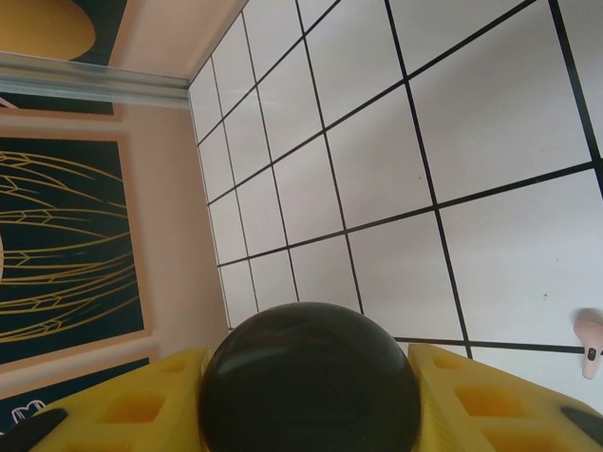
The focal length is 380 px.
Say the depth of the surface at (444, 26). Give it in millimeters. 256 mm.
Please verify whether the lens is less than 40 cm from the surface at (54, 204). Nope.
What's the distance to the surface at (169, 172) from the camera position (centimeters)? 65.1 cm.
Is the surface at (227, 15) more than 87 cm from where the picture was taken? Nope.
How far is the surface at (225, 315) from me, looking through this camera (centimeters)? 60.0 cm.
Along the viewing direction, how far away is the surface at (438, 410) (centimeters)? 6.7 cm.
